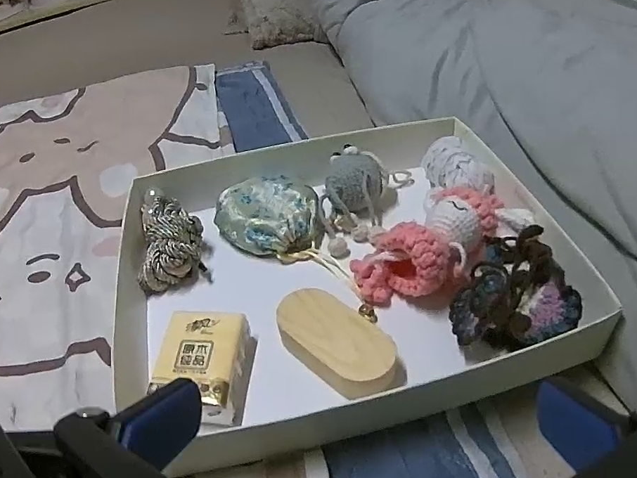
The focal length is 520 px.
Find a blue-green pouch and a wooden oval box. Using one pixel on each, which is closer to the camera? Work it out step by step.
Blue-green pouch: pixel (265, 216), depth ≈ 41.7 cm
Wooden oval box: pixel (339, 346), depth ≈ 32.9 cm
Compare the depths: 32.9 < 41.7
Closer to the camera: wooden oval box
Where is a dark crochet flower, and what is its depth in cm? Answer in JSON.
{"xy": [515, 304], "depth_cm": 32.8}
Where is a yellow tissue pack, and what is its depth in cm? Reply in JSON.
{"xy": [202, 356], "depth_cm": 31.6}
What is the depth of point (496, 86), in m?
0.481
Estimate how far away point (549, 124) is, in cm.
41.4
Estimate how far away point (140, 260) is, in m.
0.398
